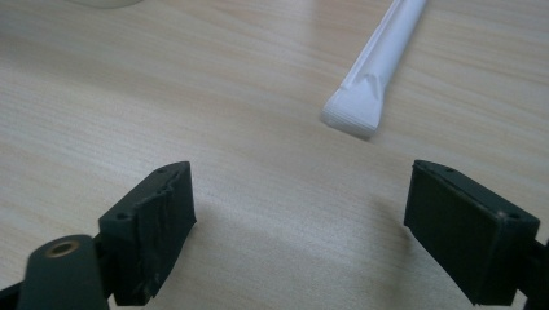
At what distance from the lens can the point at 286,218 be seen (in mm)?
107

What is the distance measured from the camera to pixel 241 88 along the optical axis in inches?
5.43

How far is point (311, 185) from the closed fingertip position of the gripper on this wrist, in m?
0.009

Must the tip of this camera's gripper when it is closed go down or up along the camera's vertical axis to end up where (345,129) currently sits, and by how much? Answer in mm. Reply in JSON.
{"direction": "up", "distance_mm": 18}

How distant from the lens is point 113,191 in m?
0.111

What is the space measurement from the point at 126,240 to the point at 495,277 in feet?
0.268

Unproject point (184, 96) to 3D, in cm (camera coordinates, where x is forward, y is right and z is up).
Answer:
(13.5, -4.3, 2.8)

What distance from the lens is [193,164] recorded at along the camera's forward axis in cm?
11.7

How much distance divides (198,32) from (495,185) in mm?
163

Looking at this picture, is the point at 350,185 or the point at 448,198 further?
the point at 350,185

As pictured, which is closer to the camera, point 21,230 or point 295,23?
point 21,230

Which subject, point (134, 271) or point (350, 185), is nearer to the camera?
point (134, 271)

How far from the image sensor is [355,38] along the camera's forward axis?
159 millimetres

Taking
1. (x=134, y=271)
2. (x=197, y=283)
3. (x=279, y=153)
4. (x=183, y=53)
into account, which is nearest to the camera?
(x=134, y=271)

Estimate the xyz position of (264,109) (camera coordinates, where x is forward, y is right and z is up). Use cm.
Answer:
(13.2, -0.4, 2.1)

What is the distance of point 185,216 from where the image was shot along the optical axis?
0.085 meters

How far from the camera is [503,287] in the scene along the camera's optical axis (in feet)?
0.208

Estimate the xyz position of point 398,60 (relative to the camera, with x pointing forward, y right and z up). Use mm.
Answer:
(148, 65, 50)

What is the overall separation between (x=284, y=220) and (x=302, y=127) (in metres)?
0.044

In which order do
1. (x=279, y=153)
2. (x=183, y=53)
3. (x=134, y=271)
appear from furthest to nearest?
(x=183, y=53)
(x=279, y=153)
(x=134, y=271)

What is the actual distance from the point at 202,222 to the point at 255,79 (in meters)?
0.075

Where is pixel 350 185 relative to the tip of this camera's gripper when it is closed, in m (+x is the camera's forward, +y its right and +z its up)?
(0.002, 0.022, -0.006)

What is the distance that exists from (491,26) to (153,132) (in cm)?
20.0

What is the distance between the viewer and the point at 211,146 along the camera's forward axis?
12.2 cm

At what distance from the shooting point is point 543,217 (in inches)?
4.39

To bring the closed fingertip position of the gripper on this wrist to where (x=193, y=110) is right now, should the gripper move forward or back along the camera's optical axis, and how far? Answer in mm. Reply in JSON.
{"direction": "forward", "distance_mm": 19}

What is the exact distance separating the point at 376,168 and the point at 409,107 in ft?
0.131
